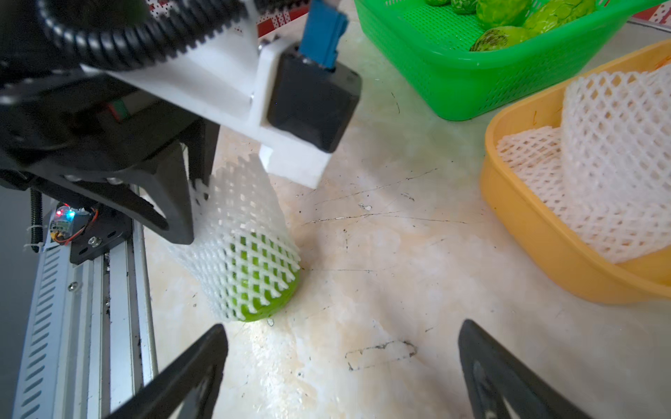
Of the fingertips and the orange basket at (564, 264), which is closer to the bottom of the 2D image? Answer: The fingertips.
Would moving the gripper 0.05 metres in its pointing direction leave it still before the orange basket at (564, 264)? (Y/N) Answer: Y.
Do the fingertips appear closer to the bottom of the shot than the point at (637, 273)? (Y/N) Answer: Y.
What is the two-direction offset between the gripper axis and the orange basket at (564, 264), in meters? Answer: Right by 0.160 metres, down by 0.021 metres.
